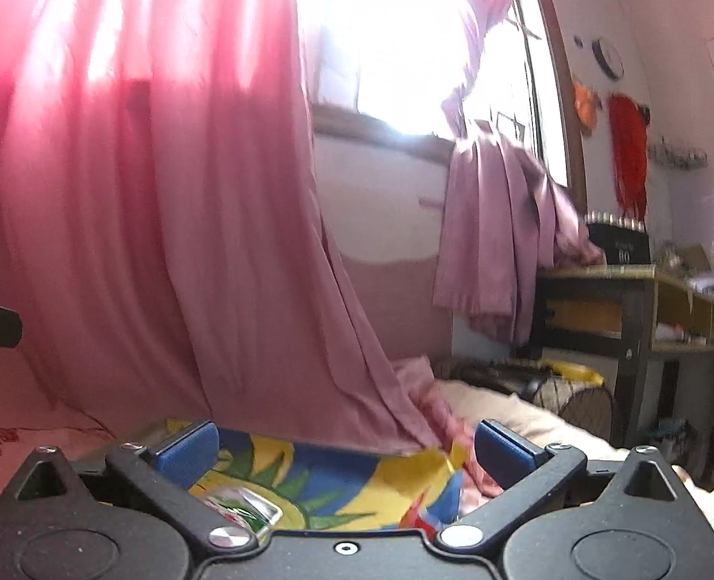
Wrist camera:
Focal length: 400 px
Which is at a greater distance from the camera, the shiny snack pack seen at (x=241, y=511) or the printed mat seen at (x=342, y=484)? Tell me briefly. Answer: The printed mat is further away.
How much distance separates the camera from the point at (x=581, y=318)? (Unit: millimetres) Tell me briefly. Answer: Looks like 785 millimeters.
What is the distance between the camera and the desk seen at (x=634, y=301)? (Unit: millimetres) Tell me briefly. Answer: 631 millimeters or so.
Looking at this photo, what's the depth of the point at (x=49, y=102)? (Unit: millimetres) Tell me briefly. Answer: About 418 millimeters from the camera.
